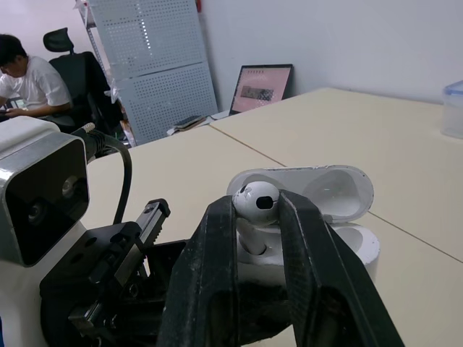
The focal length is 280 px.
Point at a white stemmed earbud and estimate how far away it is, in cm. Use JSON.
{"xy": [256, 200], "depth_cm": 9.6}
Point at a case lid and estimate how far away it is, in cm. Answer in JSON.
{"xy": [340, 189], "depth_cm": 10.1}
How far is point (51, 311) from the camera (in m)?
0.109
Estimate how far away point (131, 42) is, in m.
1.116
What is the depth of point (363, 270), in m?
0.063
